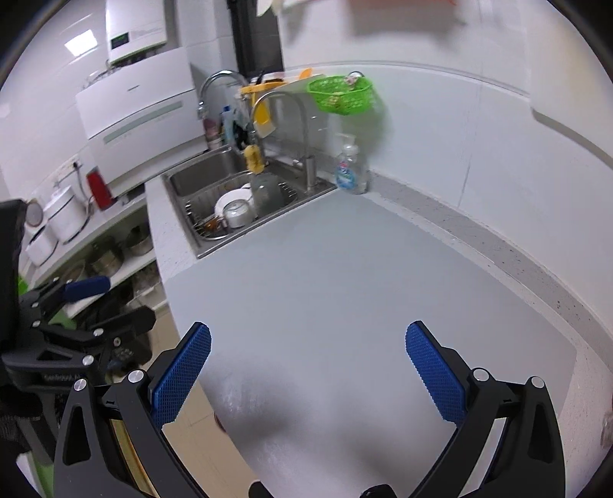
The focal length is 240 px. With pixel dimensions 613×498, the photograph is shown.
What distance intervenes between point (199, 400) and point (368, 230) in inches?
45.24

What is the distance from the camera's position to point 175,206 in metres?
0.649

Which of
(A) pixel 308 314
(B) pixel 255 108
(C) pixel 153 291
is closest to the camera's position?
(A) pixel 308 314

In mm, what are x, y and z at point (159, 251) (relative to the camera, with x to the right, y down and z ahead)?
(-370, -23, 495)

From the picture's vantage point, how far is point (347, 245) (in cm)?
44.8

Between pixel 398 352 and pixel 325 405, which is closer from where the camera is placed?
pixel 325 405

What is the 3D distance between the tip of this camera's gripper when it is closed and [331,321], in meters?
0.217

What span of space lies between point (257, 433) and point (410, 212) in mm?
523

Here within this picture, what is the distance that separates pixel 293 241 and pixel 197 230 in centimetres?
27.3

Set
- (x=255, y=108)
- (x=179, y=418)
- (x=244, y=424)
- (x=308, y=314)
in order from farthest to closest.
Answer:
(x=179, y=418) > (x=255, y=108) > (x=308, y=314) > (x=244, y=424)

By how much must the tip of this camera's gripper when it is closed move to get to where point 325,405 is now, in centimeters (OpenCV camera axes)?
(1.9, 14.3, 12.2)

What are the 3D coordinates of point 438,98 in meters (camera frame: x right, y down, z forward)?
(0.239, -0.300, 0.308)

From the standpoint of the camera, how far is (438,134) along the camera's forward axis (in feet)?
1.165

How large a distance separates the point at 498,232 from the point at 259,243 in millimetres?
490

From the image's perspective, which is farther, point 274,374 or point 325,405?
point 274,374

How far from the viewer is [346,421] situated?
0.234 m

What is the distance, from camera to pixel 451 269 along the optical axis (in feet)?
1.245

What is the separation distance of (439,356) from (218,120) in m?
1.340

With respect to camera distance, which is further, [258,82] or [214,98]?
[214,98]

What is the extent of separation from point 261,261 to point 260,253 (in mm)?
23

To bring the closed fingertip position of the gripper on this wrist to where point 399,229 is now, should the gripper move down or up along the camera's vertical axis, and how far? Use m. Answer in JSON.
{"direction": "up", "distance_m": 0.103}

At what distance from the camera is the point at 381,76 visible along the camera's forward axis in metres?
0.368

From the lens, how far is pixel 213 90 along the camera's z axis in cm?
94.6

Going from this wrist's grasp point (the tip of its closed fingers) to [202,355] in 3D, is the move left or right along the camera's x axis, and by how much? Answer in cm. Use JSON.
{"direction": "left", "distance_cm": 5.0}

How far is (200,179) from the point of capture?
1.002 metres

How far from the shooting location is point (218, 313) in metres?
0.361

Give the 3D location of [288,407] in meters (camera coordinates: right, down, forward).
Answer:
(-0.026, 0.183, 0.253)
